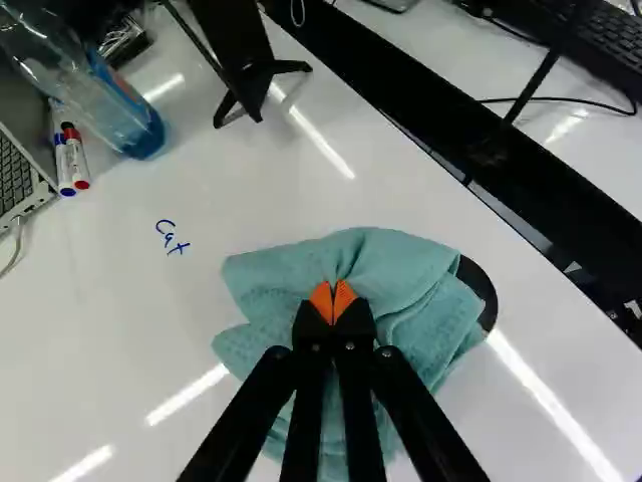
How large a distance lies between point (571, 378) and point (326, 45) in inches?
20.19

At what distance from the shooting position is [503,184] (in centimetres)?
25.3

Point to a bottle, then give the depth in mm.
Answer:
[136, 129], 286 mm

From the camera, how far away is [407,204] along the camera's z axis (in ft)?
0.81

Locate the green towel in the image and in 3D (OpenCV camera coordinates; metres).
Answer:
(391,267), at (0.049, 0.013, 0.191)

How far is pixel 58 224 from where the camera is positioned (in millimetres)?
303

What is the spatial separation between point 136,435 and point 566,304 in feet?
1.29

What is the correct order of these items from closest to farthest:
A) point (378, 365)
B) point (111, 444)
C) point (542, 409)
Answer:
point (378, 365)
point (542, 409)
point (111, 444)

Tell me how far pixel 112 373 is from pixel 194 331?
0.299 ft

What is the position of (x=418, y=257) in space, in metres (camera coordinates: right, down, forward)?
(0.072, 0.005, 0.194)

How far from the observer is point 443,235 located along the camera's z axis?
0.23 meters

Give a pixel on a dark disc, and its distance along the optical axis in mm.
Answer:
(484,279), 213 mm

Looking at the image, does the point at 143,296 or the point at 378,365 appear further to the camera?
the point at 143,296

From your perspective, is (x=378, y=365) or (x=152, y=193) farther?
(x=152, y=193)

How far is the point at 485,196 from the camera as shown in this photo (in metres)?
0.25

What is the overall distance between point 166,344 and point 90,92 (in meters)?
0.27

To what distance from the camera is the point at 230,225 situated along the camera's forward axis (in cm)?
26.9

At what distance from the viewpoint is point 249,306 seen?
20.1 cm

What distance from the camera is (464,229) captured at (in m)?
0.23

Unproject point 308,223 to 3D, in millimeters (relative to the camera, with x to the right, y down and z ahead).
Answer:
(-24, -29, 257)
